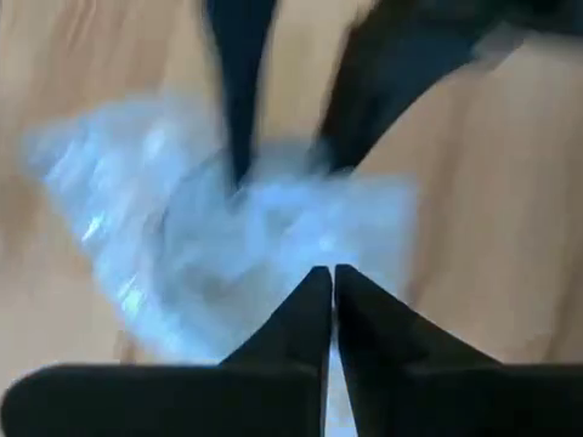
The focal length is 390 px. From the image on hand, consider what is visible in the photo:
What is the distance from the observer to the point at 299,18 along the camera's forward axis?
0.27 metres

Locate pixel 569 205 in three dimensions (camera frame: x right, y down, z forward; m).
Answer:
(0.215, -0.010, 0.299)

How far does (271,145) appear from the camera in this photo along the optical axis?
262 mm

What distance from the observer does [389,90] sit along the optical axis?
0.442ft

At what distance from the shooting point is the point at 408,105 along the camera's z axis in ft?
0.46

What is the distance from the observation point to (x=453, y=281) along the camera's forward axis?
27.9 centimetres

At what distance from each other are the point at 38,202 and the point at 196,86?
0.383 feet

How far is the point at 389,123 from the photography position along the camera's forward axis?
14.2 cm

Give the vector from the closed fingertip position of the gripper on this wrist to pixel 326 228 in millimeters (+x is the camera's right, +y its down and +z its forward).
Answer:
(10, -12, 156)

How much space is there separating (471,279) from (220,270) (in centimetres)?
17.8

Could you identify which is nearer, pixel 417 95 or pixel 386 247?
pixel 417 95

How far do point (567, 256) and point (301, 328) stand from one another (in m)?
0.31

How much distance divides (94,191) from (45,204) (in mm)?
28

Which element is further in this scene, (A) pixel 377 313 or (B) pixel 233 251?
(B) pixel 233 251

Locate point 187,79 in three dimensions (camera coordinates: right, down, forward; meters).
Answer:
(-0.066, -0.089, 0.254)

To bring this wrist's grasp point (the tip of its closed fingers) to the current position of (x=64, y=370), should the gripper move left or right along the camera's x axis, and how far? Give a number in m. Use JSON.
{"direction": "left", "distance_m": 0.033}

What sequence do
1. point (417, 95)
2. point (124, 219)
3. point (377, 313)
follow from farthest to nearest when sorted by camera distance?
point (124, 219) → point (417, 95) → point (377, 313)

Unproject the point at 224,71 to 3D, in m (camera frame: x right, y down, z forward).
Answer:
(-0.020, -0.044, 0.118)

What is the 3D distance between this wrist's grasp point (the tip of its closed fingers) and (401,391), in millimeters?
50

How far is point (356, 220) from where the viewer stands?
26.9cm

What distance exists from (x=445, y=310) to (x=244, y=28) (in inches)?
9.33

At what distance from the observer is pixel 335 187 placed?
0.27m

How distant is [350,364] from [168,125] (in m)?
0.21

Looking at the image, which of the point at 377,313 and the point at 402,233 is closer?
the point at 377,313

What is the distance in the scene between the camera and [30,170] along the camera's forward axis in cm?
23.2

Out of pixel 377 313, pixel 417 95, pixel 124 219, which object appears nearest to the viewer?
pixel 377 313

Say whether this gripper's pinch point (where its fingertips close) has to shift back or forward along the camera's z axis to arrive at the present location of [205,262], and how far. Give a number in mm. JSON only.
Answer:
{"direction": "forward", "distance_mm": 139}
